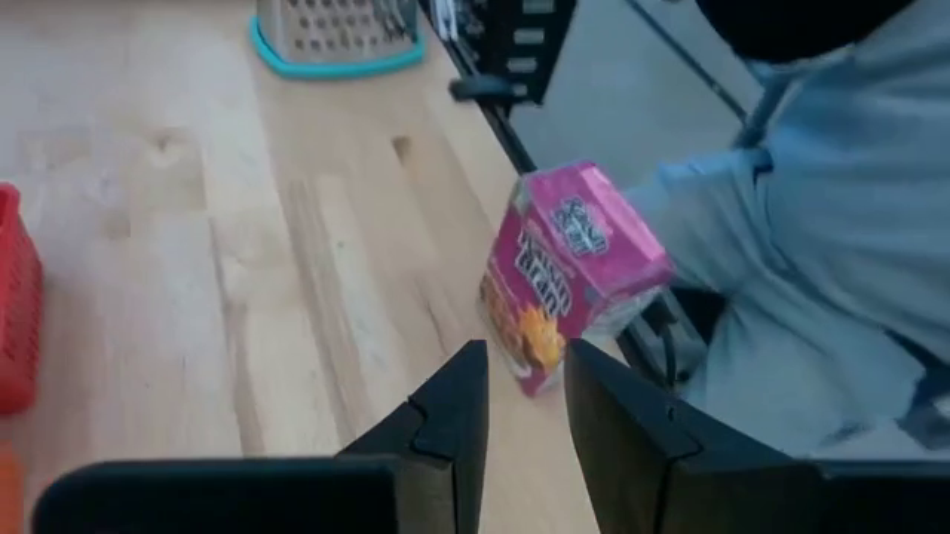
Prompt: Side of the pink cereal box at pixel x=570, y=275 with respect to the end effector: left or right?
Response: right

Prompt: the depth at the pink cereal box at pixel x=570, y=275? (Unit: cm) Roughly is fine. Leave out the unit.
Response: 20

